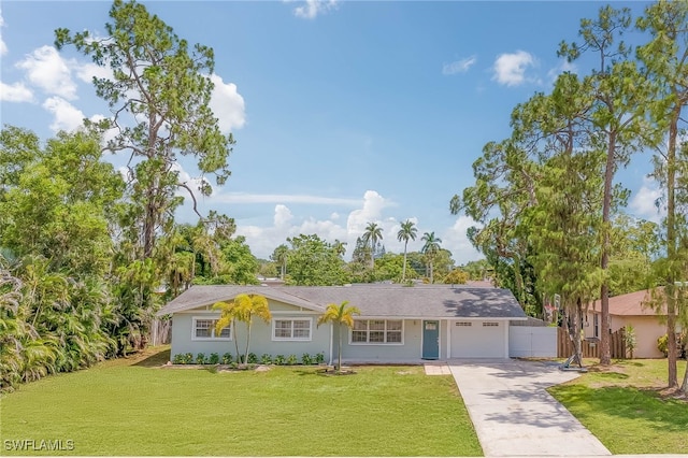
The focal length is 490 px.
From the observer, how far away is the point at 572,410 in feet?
42.9

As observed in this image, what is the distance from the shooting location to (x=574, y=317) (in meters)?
19.7

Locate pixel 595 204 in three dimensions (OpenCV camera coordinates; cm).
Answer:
(1121, -108, 2194)

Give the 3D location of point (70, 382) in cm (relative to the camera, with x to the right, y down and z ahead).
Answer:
(-960, 537, 1723)

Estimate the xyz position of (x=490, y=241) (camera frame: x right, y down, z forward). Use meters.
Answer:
(8.68, 0.73, 29.05)

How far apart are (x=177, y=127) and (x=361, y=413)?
1894 cm

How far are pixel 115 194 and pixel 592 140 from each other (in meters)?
22.2

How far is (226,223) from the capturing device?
2838 cm

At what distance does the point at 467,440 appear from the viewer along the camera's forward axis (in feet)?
34.5

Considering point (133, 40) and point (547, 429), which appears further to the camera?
point (133, 40)

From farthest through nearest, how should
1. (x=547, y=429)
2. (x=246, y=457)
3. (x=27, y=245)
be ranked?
(x=27, y=245), (x=547, y=429), (x=246, y=457)

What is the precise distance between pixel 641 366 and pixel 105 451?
1983 cm

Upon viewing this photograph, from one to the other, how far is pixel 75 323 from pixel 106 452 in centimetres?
1192

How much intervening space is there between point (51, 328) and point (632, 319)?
24.9m

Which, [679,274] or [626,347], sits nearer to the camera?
[679,274]

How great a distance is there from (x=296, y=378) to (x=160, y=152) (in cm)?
1497

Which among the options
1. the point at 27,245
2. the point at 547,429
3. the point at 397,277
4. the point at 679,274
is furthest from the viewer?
the point at 397,277

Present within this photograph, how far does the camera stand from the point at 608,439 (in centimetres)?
1051

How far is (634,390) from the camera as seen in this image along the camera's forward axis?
15.3 m

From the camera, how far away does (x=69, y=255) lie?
21.9m

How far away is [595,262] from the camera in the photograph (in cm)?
1923

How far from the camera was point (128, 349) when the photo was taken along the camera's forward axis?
23.9 meters

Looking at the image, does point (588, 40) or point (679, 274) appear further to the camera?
point (588, 40)
